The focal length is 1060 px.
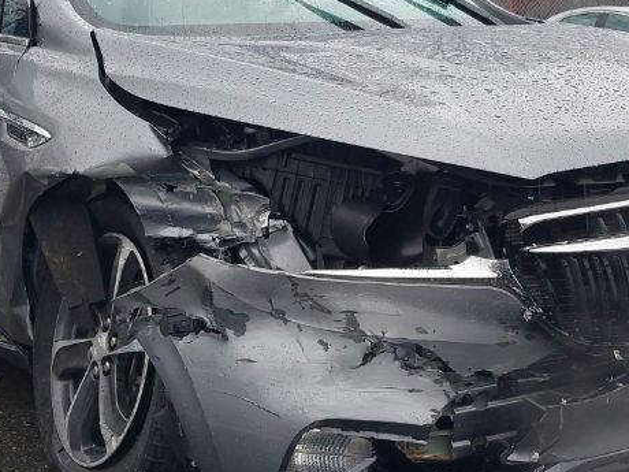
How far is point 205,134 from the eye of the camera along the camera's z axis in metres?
2.59

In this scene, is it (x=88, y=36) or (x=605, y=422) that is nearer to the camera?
(x=605, y=422)

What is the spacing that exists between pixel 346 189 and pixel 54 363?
1.16 meters

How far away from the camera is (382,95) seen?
2.32 m

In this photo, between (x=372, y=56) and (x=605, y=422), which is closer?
(x=605, y=422)

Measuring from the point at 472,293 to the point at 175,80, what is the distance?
0.92m

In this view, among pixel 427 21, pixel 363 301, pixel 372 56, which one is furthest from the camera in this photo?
pixel 427 21

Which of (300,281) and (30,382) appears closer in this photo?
(300,281)

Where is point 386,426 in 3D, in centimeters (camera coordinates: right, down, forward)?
(14, 37, 211)

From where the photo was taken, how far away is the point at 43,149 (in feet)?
9.26

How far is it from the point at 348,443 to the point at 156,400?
550mm

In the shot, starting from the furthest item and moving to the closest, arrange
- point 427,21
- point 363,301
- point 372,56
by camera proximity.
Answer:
point 427,21
point 372,56
point 363,301

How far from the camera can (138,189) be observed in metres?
2.58

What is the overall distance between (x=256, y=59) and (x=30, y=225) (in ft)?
2.77

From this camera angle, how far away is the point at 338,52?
2.74 m

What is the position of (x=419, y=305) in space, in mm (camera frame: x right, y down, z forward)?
(211, 140, 2153)

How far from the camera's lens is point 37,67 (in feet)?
9.68

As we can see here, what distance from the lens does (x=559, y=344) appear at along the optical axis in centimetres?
217

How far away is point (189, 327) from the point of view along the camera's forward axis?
2289 millimetres

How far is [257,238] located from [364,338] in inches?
14.3

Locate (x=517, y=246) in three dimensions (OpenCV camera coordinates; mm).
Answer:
(413, 22, 2170)

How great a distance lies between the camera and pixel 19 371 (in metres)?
4.09

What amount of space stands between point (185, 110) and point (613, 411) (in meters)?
1.18
